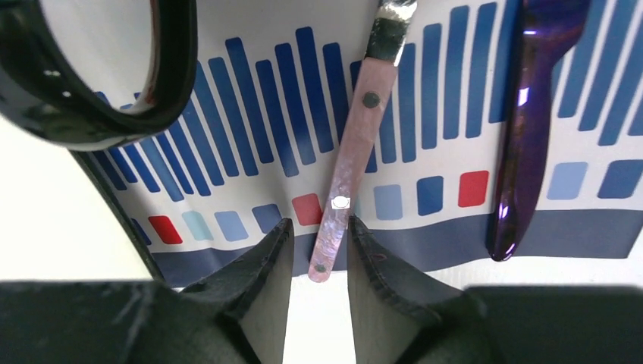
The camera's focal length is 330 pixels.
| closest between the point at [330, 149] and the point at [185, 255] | the point at [330, 149] |
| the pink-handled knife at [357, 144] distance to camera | 0.126 m |
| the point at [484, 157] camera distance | 0.133 m |
